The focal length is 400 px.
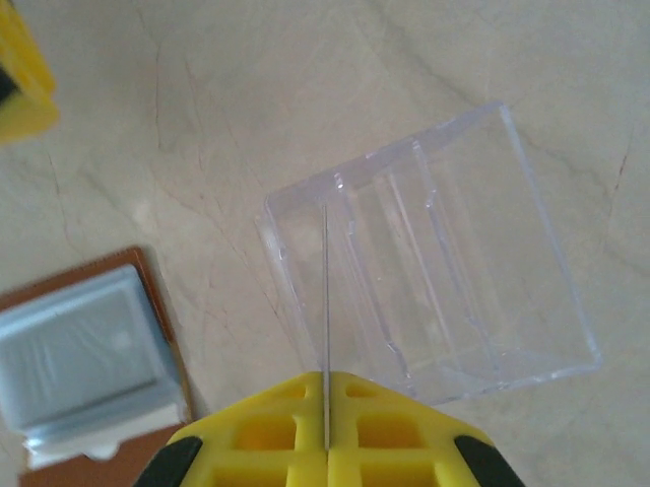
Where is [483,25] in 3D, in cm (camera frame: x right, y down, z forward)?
(8.6, -11.6, 20.9)

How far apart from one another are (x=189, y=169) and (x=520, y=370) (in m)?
0.21

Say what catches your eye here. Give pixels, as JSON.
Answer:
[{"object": "clear slotted plastic stand", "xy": [438, 264]}]

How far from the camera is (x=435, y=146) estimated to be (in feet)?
0.69

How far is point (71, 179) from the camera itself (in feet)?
0.77

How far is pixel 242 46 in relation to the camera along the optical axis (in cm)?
22.3

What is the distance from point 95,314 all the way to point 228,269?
7.4 cm

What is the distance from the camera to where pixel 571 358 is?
19.9cm

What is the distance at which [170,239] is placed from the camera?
8.87 inches

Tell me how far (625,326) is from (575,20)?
0.16 meters

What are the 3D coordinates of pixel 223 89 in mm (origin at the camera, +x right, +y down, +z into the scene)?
(-54, -88, 224)

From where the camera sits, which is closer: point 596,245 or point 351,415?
point 351,415

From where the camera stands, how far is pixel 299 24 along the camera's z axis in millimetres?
220

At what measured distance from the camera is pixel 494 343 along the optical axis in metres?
0.20

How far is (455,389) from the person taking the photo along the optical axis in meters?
0.20

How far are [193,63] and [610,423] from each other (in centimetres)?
29.2

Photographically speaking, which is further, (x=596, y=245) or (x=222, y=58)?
(x=222, y=58)

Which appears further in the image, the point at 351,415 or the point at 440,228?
the point at 440,228
